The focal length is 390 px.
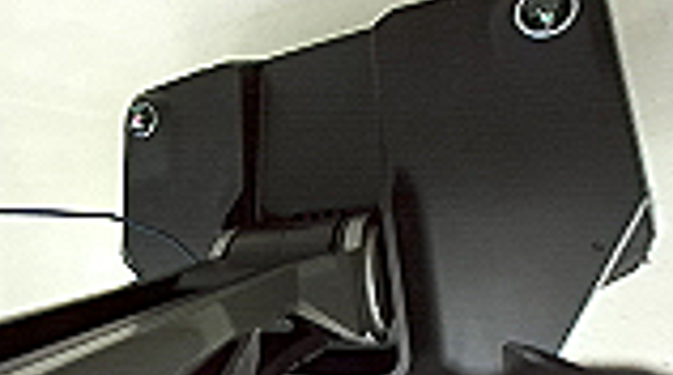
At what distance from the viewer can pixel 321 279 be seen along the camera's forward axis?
305mm

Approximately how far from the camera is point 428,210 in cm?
39.8

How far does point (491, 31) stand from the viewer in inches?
15.65

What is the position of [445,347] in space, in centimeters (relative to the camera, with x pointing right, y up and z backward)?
(10.7, -15.8, -38.2)

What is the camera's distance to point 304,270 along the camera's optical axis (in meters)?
0.292

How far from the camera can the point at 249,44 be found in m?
0.825

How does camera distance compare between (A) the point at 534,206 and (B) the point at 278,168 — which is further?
(B) the point at 278,168

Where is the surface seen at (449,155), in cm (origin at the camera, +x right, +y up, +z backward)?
(11.6, 3.3, -40.0)

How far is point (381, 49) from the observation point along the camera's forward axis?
43.4 centimetres

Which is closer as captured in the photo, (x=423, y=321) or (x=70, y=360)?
(x=70, y=360)

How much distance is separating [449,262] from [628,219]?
158mm

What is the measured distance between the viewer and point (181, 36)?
889 mm

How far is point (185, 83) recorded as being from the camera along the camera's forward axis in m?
0.558

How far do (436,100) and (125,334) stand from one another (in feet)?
1.162

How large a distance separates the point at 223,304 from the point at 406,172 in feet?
0.839

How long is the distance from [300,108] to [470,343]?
348 mm

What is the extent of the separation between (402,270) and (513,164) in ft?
0.500

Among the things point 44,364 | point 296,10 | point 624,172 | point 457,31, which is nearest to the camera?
point 44,364

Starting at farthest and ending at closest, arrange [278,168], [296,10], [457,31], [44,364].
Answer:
[296,10] → [278,168] → [457,31] → [44,364]

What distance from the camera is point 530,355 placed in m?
0.113

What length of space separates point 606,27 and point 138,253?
0.634 m

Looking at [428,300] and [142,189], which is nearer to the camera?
[428,300]

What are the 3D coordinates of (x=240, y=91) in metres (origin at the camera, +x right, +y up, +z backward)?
(-0.130, 0.131, -0.521)
